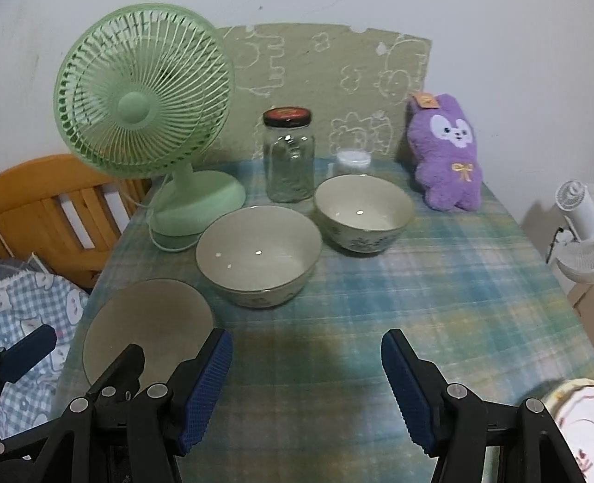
Camera-to-spot at x=391, y=313 range?
I'd estimate 294 millimeters.
Which has more distance from the camera: the spot at x=139, y=440 or the spot at x=170, y=317?
The more distant is the spot at x=170, y=317.
how far is it the spot at x=139, y=440 to the spot at x=107, y=298
About 334 millimeters apart.
